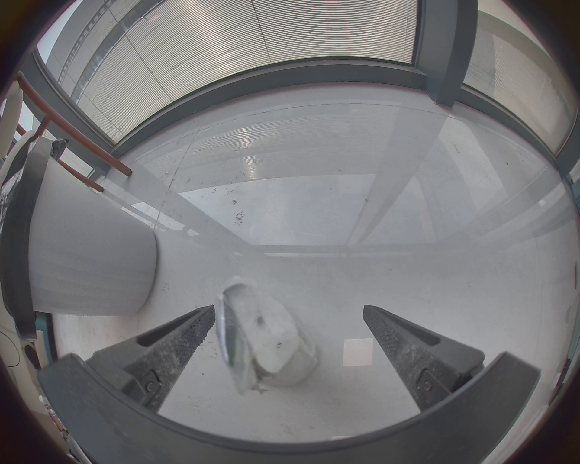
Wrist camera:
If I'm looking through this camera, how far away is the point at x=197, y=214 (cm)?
Seen from the camera, the point at x=197, y=214 lies at a depth of 24.6cm.

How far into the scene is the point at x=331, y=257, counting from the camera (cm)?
Along the camera's viewing axis, the point at x=331, y=257 is 18.1cm out.

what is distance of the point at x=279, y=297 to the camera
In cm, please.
From where the picture was taken, the point at x=279, y=297 is about 17.6cm away.

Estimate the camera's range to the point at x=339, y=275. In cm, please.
In camera coordinates, the point at x=339, y=275 has a depth of 17.2cm.

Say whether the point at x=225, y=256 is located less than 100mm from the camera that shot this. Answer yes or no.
no

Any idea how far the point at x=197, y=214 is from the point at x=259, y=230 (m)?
The vector from the point at x=197, y=214 to the point at x=259, y=230 has a length of 0.125m.

